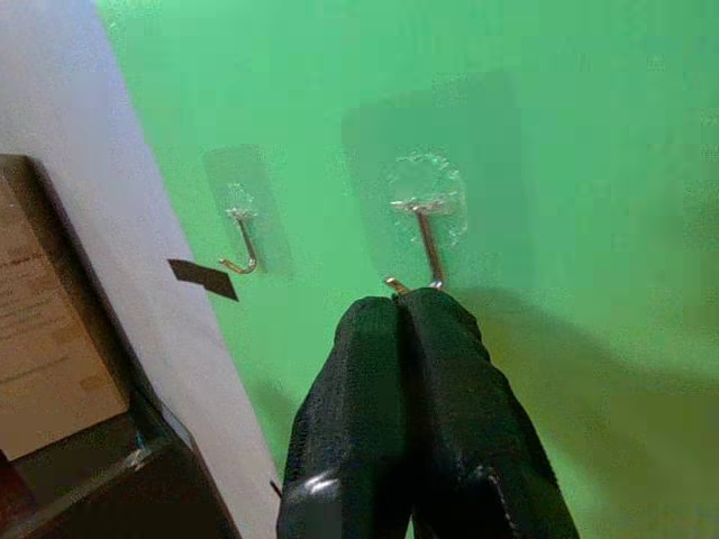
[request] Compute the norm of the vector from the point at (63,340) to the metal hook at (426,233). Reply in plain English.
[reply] Roughly 66.8 centimetres in a straight line.
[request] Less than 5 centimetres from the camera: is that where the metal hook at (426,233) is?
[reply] No
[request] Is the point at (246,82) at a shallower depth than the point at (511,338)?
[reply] No
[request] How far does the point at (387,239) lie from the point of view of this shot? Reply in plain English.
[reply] Approximately 13.2 centimetres.
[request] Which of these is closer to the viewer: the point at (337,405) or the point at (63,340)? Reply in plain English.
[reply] the point at (337,405)
